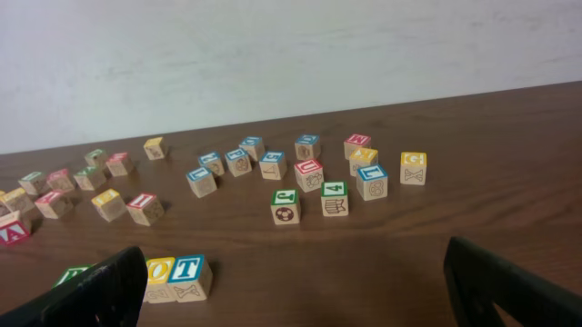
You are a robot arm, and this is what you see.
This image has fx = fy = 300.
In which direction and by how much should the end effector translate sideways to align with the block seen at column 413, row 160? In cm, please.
right by 15.5
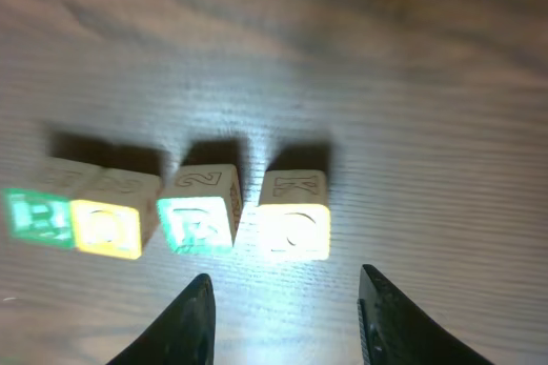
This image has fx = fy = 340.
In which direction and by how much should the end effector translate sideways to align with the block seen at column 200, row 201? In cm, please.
left by 3.3
